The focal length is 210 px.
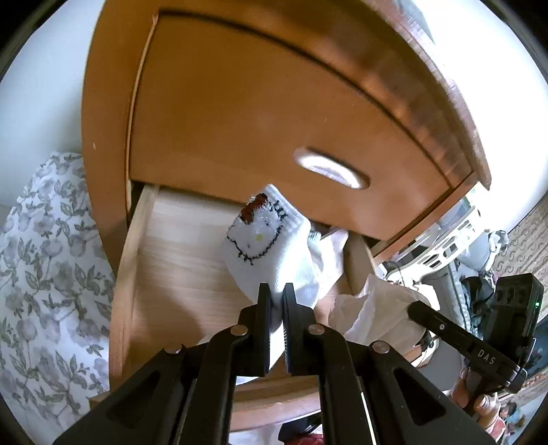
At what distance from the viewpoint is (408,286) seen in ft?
2.52

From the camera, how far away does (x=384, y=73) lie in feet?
0.34

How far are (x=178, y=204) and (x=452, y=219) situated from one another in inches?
32.37

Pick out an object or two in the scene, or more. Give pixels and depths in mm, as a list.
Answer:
- recessed handle (332, 167): 185 mm
- wooden drawer (123, 273): 147 mm
- cream garment (373, 315): 168 mm
- white sock (264, 246): 125 mm

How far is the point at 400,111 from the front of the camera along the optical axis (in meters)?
0.13

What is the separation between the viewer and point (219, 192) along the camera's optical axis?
0.633ft

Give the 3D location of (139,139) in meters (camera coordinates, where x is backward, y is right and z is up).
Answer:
(-0.129, -0.106, 0.076)

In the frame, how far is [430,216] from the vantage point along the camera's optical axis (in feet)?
0.86

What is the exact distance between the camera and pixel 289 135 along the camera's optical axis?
6.00 inches

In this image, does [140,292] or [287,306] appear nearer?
[287,306]

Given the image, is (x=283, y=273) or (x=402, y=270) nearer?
(x=283, y=273)

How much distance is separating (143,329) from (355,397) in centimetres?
22.8

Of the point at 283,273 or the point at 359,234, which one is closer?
the point at 283,273

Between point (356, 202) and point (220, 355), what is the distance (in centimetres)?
21.9

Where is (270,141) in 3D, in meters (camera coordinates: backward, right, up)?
(-0.156, -0.002, 0.075)

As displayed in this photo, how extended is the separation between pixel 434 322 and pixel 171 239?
323 mm

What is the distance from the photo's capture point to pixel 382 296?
0.569ft

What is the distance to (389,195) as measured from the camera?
0.737 feet
